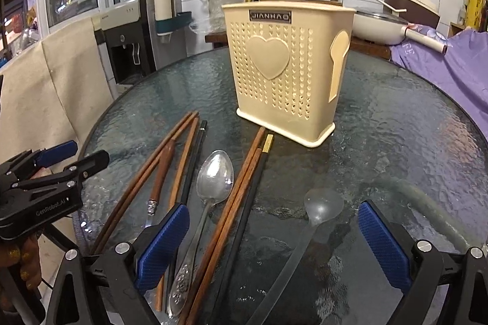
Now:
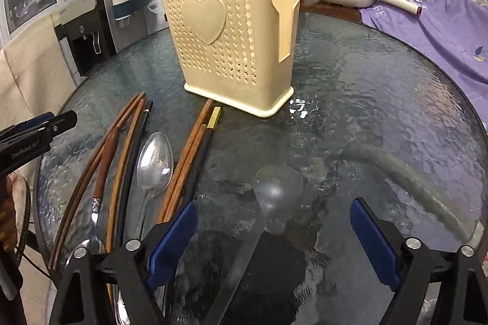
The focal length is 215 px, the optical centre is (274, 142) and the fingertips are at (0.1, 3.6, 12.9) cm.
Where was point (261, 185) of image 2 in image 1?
[312, 202]
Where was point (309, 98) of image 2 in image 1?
[348, 133]
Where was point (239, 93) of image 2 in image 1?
[290, 124]
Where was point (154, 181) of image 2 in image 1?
[214, 192]
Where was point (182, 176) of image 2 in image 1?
[241, 191]
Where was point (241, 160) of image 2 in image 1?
[291, 182]
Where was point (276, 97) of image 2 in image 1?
[321, 130]
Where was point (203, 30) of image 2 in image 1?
[265, 66]
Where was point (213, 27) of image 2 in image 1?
[276, 66]
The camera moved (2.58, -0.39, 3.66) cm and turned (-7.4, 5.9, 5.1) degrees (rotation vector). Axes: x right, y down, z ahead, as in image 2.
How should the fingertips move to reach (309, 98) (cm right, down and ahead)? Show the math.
In image 1: (348, 133)
Lens distortion: too large to triangulate
Estimated depth ≈ 24.1 cm
Right of the camera ≈ 4.1 cm
Down from the camera ≈ -5.0 cm
From the fingertips = (right, down, depth) - fingertips = (4.1, -5.0, 24.1) - (0.1, 3.6, 12.9) = (4.0, -8.6, 11.2) cm
Between the fingers? no
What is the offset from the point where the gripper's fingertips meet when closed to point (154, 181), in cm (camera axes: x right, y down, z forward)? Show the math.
In image 1: (214, 192)
Lens distortion: too large to triangulate
Estimated depth ≈ 15.2 cm
Right of the camera ≈ -9.7 cm
Down from the camera ≈ 3.2 cm
From the fingertips = (right, down, depth) - fingertips = (-9.7, 3.2, 15.2) - (0.1, 3.6, 12.9) = (-9.8, -0.4, 2.3) cm
Between the fingers? no
